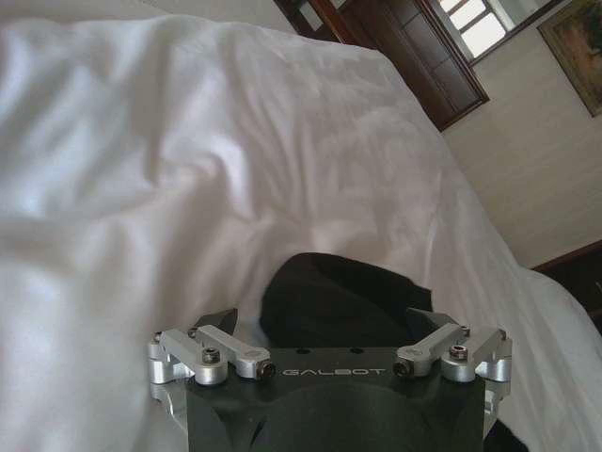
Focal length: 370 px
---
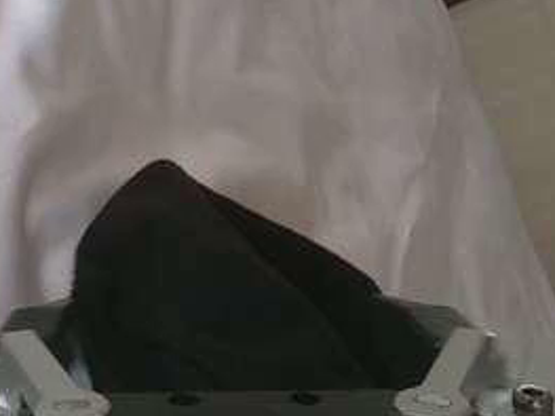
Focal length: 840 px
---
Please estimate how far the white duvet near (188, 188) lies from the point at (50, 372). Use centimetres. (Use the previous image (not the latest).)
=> roughly 13.2 cm
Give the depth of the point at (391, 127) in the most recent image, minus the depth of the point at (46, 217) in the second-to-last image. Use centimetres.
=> 49.2 cm
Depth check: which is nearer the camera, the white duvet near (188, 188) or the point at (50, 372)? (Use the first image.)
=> the point at (50, 372)
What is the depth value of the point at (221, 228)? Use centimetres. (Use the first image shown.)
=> roughly 24.0 cm
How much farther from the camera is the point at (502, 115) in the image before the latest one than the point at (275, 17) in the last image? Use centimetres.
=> 247.9 cm
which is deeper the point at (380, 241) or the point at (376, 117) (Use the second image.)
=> the point at (376, 117)
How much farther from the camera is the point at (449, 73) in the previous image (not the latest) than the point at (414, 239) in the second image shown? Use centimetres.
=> 198.5 cm
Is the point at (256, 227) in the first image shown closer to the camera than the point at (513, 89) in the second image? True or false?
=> true
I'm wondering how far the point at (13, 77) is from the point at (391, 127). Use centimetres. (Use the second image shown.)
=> roughly 46.1 cm
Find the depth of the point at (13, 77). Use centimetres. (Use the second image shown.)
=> roughly 23.1 cm
